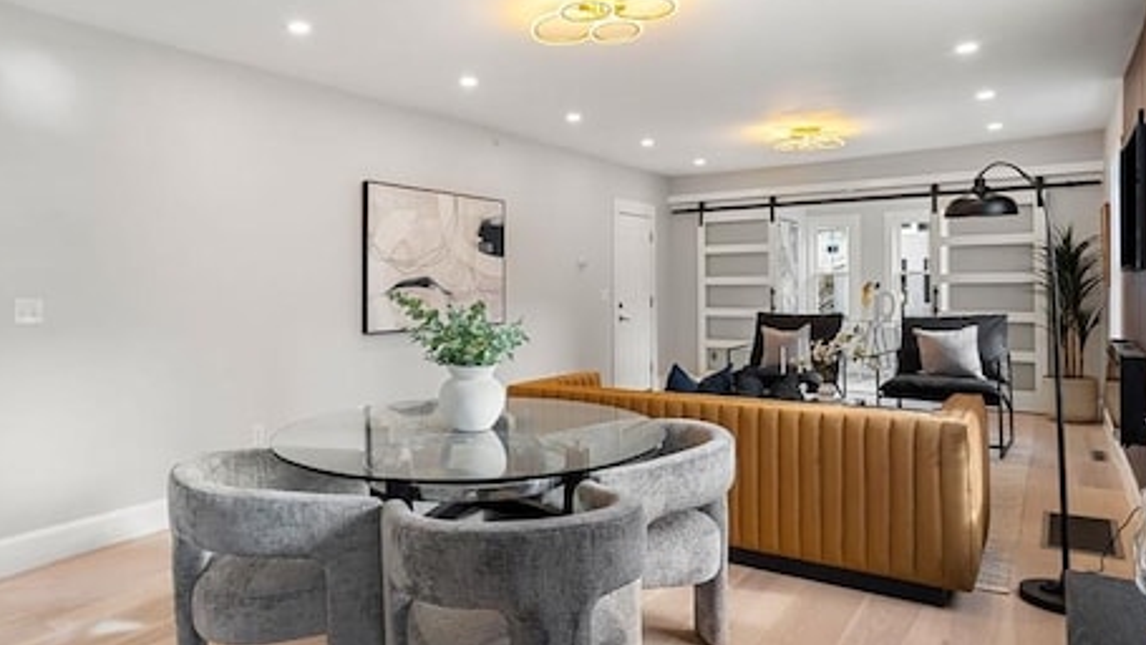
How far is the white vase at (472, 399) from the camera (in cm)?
265.6
